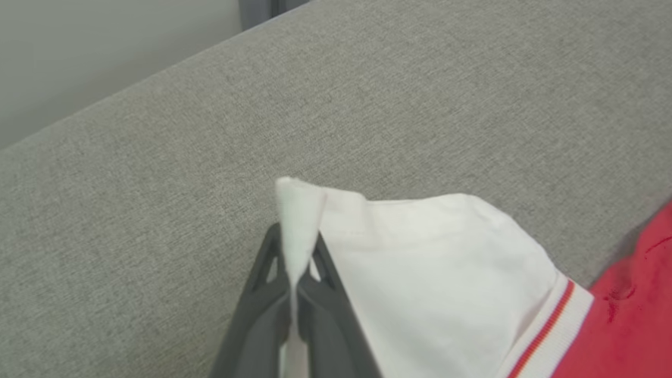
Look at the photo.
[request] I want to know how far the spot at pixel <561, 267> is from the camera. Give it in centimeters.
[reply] Approximately 17.1 cm.
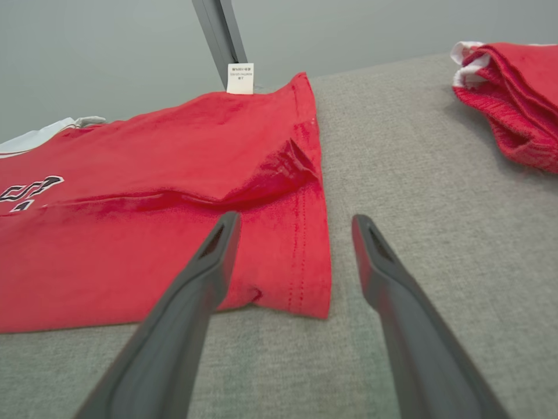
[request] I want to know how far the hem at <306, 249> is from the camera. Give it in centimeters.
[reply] Approximately 14.4 cm.
